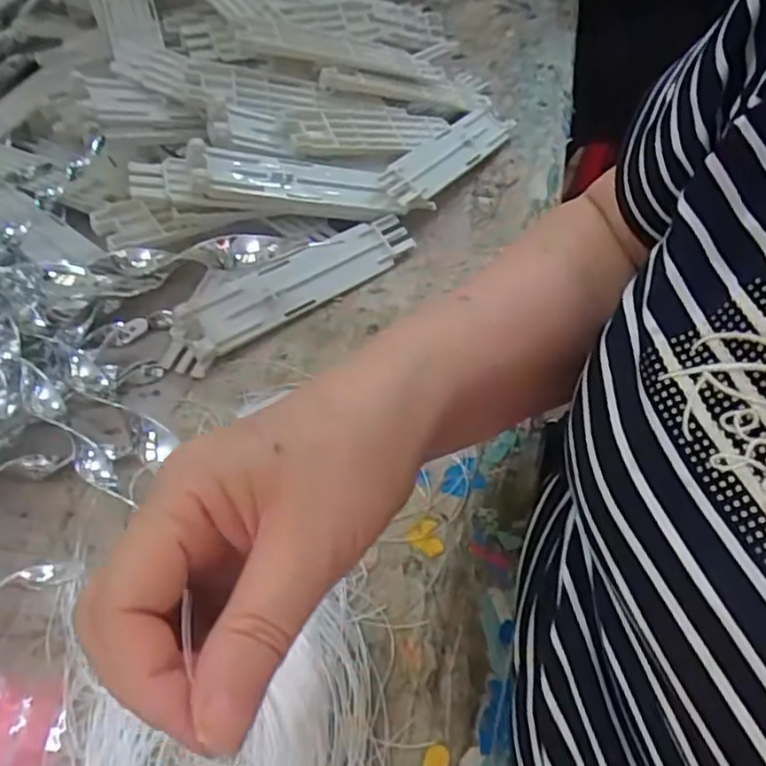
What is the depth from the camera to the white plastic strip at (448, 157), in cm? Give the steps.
Opposite edges: (398, 203), (513, 121)
Actual size across the view ≈ 11.5 cm
Size in the image = √((513 - 398)² + (203 - 121)²) = 141 px
Focal length ≈ 670 px
Depth = focal length × actual size / size in the image = 670 × 11.5 / 141 = 54.6 cm
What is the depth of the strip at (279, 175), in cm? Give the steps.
Opposite edges: (185, 165), (400, 206)
Actual size across the view ≈ 15.4 cm
Size in the image = √((400 - 185)² + (206 - 165)²) = 219 px
Depth = focal length × actual size / size in the image = 670 × 15.4 / 219 = 47.1 cm
